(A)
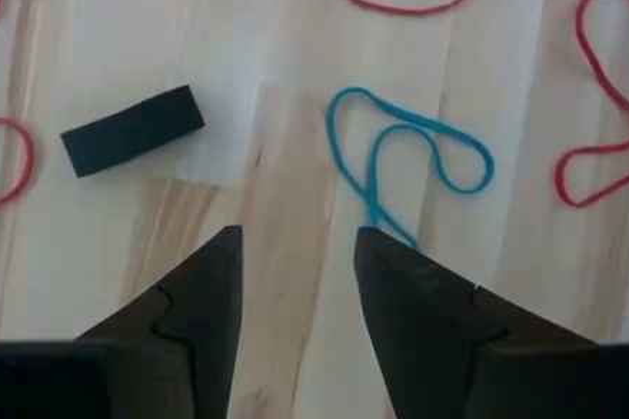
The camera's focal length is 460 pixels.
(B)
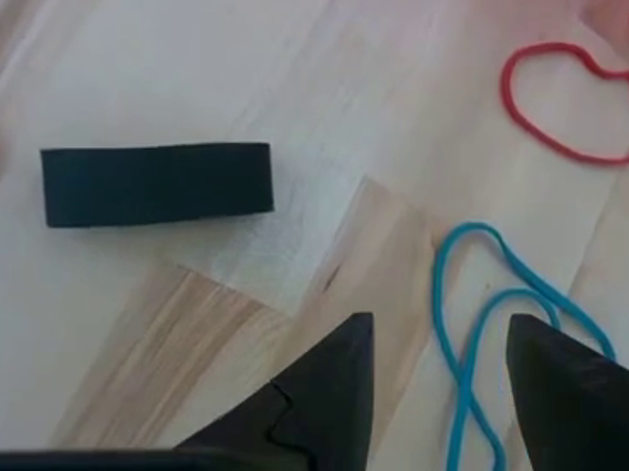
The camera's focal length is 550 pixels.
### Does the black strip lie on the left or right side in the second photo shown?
left

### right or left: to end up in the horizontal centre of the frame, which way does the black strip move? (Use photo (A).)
right

